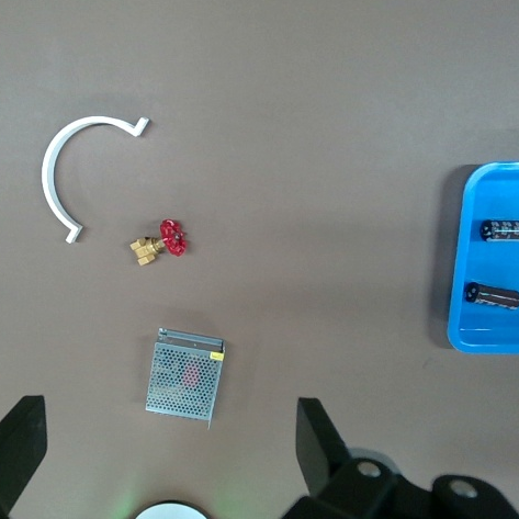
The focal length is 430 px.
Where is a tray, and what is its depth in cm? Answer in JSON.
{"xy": [501, 333], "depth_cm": 61.4}
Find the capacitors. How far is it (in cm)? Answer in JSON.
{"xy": [493, 296], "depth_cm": 58.0}
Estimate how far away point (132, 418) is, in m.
0.67
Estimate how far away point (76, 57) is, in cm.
56.0
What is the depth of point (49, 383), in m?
0.66
